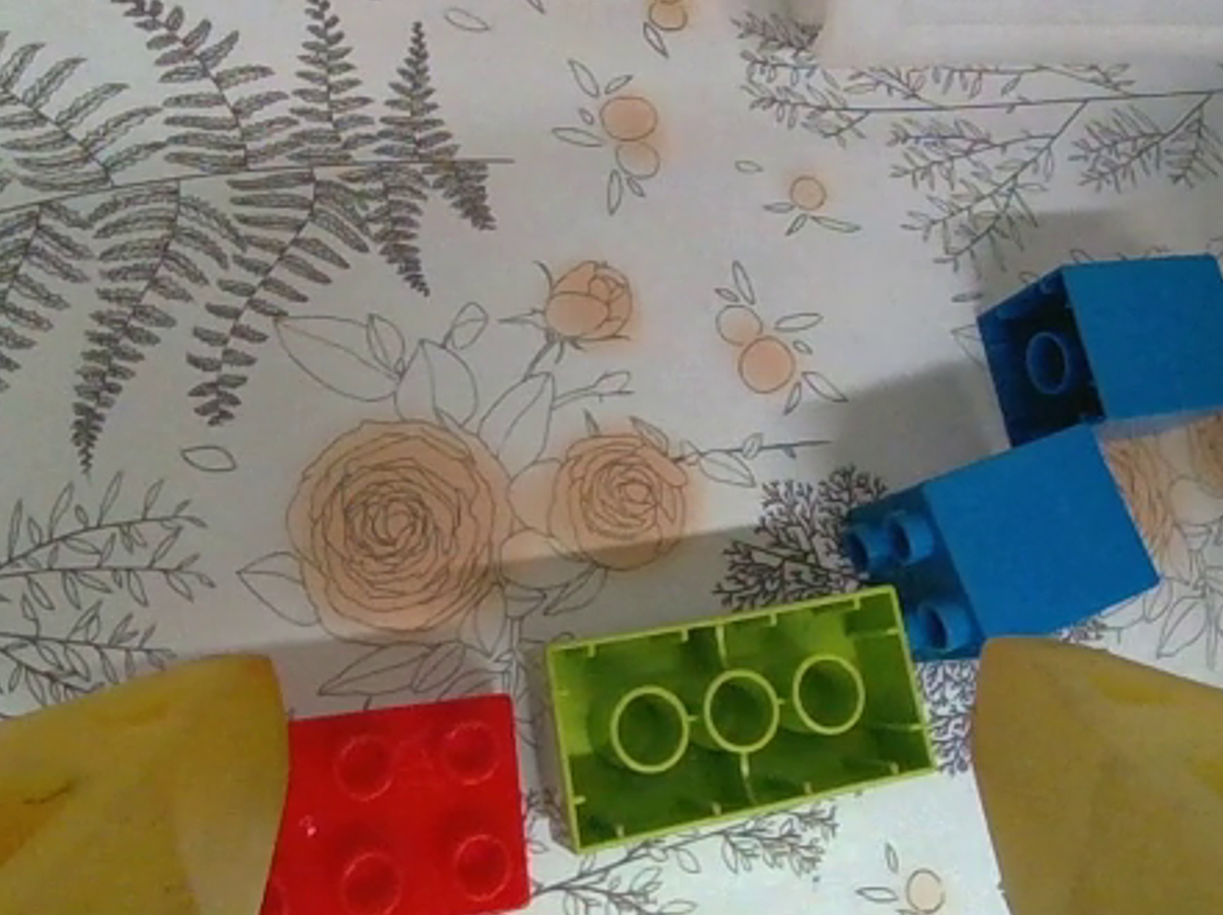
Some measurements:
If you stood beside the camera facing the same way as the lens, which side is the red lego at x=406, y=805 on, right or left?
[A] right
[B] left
B
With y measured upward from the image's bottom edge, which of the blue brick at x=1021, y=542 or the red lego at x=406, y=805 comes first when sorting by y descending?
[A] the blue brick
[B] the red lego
A
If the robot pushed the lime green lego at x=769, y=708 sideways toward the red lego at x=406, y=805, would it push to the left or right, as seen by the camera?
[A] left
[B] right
A
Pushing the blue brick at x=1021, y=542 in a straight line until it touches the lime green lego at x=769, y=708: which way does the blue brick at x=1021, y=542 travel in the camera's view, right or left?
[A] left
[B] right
A
